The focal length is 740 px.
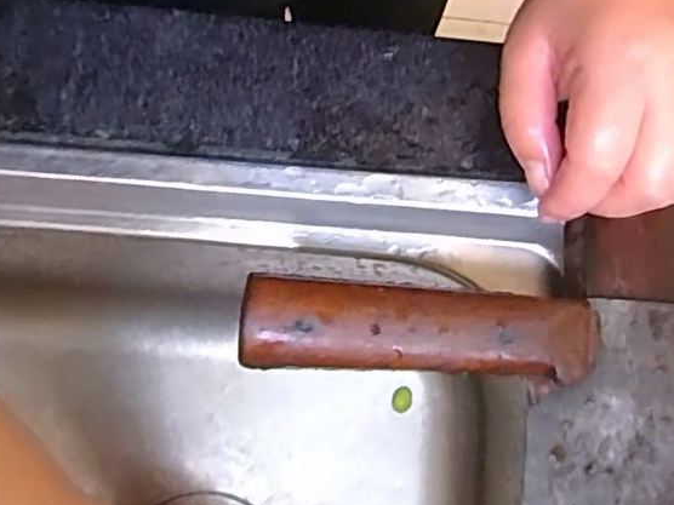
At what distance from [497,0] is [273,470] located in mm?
1007

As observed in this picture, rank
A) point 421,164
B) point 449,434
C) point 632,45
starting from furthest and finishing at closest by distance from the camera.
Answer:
point 449,434 > point 421,164 > point 632,45

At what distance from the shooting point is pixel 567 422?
259 millimetres

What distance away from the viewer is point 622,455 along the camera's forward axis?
0.258 meters

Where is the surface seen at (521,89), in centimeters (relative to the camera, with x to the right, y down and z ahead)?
(6.8, -5.9, 26.4)

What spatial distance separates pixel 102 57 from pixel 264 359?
159mm

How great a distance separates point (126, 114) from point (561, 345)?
0.204 meters

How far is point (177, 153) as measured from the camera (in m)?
0.323

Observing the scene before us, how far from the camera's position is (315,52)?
33.1 centimetres

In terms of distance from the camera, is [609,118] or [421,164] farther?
[421,164]

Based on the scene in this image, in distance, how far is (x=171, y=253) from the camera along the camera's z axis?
0.501 metres

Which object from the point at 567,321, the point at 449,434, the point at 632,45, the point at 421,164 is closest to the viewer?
the point at 632,45

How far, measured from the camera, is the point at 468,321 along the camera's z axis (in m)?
0.253

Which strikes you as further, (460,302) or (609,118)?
(460,302)

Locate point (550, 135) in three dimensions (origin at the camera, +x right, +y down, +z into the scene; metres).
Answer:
(0.079, -0.043, 0.263)

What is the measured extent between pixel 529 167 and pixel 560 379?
0.079m

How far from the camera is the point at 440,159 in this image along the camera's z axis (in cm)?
31.6

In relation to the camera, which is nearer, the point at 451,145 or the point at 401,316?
the point at 401,316

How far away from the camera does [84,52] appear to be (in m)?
0.337

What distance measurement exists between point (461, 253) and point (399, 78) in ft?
0.267

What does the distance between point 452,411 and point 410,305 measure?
226 mm

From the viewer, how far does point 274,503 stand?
479mm

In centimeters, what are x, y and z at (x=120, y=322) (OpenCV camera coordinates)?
(-13.3, 4.5, 49.6)
